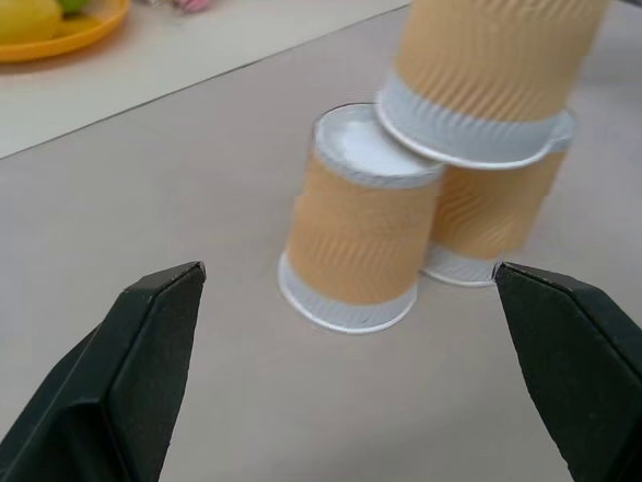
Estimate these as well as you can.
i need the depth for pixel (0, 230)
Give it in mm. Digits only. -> 219
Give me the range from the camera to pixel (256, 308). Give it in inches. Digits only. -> 8.1
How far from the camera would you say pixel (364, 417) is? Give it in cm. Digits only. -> 17.3
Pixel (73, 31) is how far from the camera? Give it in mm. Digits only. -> 365
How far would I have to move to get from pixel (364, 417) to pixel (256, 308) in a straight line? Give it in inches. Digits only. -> 2.8
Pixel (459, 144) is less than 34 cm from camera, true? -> yes
